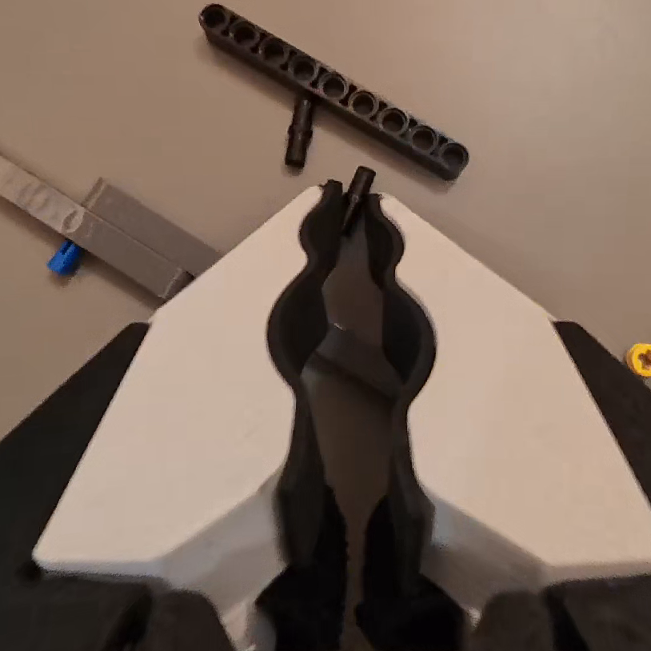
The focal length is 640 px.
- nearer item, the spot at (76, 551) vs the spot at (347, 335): spot at (76, 551)
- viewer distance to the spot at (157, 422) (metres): 0.082
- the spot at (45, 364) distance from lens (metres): 0.155
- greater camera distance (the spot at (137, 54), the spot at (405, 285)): spot at (137, 54)
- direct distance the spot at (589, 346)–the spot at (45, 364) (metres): 0.121
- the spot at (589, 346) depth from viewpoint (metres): 0.089
